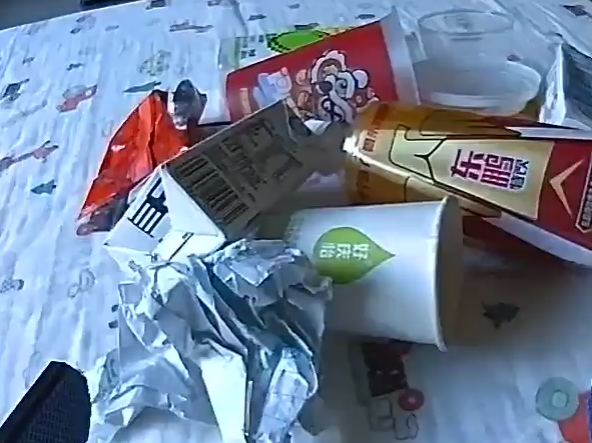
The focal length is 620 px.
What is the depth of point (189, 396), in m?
0.241
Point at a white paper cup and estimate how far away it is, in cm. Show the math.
Location: (393, 259)
Edges: (371, 205), (380, 337)
Size in the image = √((380 - 371)² + (337 - 205)²) = 132 px
Physical size ≈ 5.5 cm
Distance = focal length × physical size / size in the image = 620 × 5.5 / 132 = 25.8 cm
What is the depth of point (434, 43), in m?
0.533
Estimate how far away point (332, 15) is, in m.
0.596
